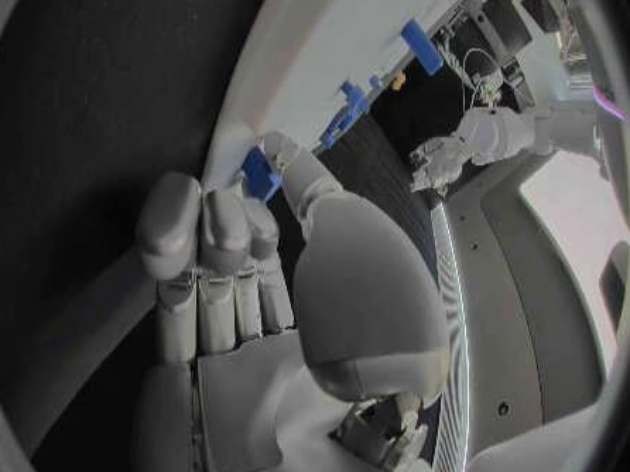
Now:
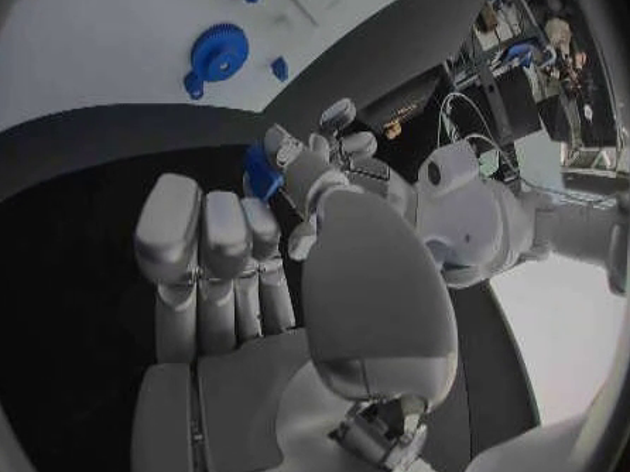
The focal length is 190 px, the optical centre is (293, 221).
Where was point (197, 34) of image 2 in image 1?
[339, 110]
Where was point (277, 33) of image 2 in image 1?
[367, 87]
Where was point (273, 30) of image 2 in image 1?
[366, 87]
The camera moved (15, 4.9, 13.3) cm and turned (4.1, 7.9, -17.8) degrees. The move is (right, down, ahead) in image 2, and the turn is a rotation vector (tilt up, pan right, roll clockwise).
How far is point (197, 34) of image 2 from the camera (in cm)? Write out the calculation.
Same point in image 1: (339, 110)
Lens distortion: too large to triangulate
Depth ≈ 12.8 cm
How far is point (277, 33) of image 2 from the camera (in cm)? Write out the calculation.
Same point in image 1: (367, 87)
Lens distortion: too large to triangulate
Depth ≈ 17.4 cm
